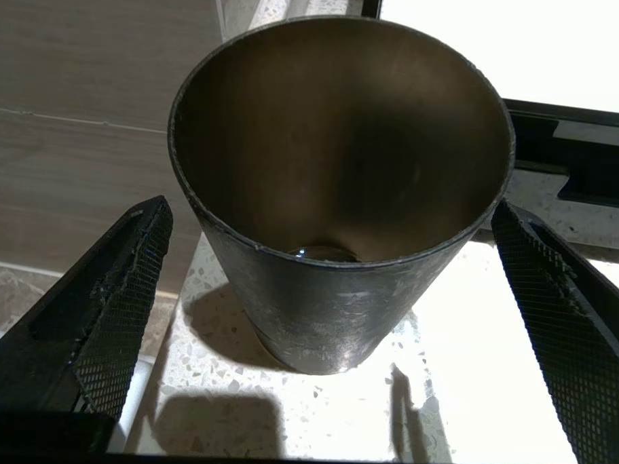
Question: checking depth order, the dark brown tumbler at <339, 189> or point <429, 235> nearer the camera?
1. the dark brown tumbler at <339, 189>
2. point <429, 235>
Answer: 2. point <429, 235>

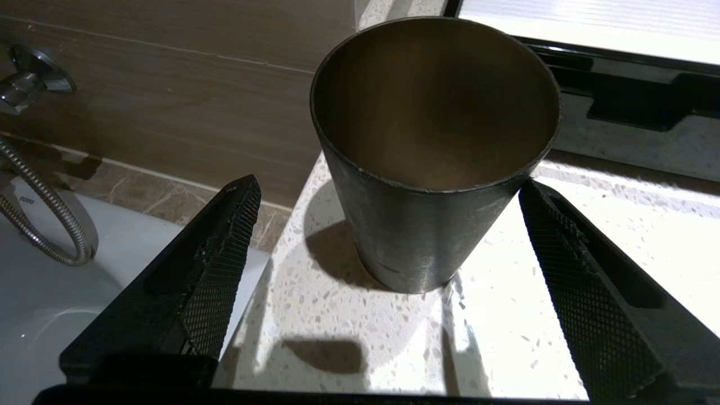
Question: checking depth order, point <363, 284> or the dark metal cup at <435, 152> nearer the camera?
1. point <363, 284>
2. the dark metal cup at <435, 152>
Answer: 2. the dark metal cup at <435, 152>

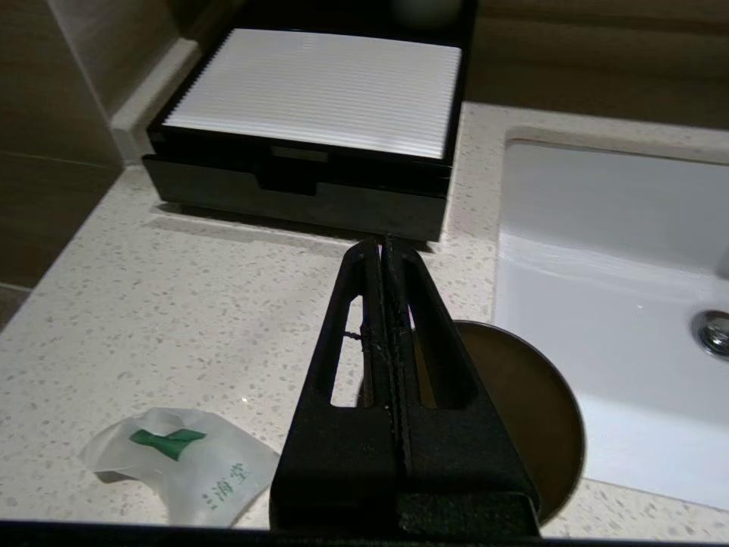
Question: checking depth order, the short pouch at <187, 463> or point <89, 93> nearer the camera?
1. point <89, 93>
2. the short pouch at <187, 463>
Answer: 2. the short pouch at <187, 463>

